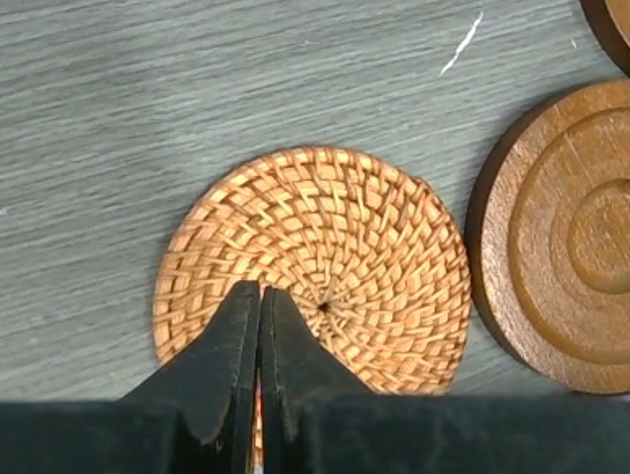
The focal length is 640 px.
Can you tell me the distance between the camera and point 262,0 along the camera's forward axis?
19.6 centimetres

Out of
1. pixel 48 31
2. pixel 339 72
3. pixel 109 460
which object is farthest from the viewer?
pixel 339 72

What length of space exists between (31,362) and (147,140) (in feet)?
0.251

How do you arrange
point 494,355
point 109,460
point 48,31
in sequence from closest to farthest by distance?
point 109,460 → point 48,31 → point 494,355

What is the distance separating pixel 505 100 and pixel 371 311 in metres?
0.085

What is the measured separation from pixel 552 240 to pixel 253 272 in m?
0.103

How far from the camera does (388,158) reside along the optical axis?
0.698ft

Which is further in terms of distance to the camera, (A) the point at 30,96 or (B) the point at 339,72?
(B) the point at 339,72

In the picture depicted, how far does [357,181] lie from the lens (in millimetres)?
206

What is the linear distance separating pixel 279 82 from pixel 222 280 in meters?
0.065

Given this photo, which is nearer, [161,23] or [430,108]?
[161,23]

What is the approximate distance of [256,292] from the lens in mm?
138

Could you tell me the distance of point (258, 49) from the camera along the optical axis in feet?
0.646

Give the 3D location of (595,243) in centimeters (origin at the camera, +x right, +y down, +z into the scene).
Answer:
(9.8, 0.2, 23.1)

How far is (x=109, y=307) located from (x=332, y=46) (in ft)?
0.354

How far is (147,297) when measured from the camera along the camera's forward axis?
197 mm

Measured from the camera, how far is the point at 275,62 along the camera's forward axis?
199 mm

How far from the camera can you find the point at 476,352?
23.0cm

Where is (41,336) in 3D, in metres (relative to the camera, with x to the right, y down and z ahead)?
(-0.084, 0.030, 0.190)

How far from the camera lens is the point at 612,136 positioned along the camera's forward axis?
0.733 ft

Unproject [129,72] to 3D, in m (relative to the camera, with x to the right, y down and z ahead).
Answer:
(-0.056, -0.050, 0.187)

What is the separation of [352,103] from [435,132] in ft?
0.100

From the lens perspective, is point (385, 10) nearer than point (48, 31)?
No
